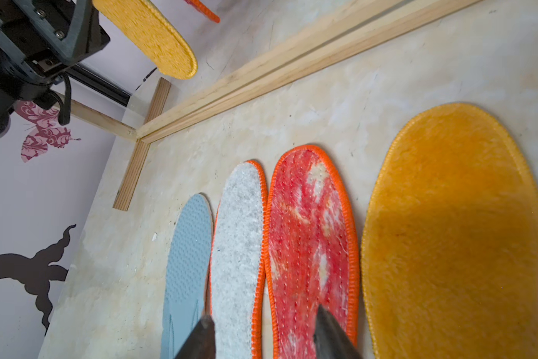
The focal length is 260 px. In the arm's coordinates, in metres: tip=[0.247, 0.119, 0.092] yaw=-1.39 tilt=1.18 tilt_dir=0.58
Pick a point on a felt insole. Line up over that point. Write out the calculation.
Felt insole: pixel (459, 264)
Where the gripper would land: (363, 337)
Gap right in the image ≈ 0.056 m
Gap up in the image ≈ 0.026 m
Image right, in the arm's axes = (cos(yaw), sin(yaw)) = (cos(-1.39), sin(-1.39)) = (0.180, -0.984)
Image up, in the arm's axes = (-sin(yaw), cos(yaw)) = (0.984, 0.180)
Move = gap right × image right + gap up × image up = 0.056 × (0.180, -0.984) + 0.026 × (0.984, 0.180) = (0.036, -0.050) m
New position = tip + move = (0.247, 0.119) + (0.036, -0.050) = (0.283, 0.069) m
Length of the move = √(0.036² + (-0.050)²) = 0.062 m
Lined up already (within 0.02 m)? 0.062 ≥ 0.02, so no
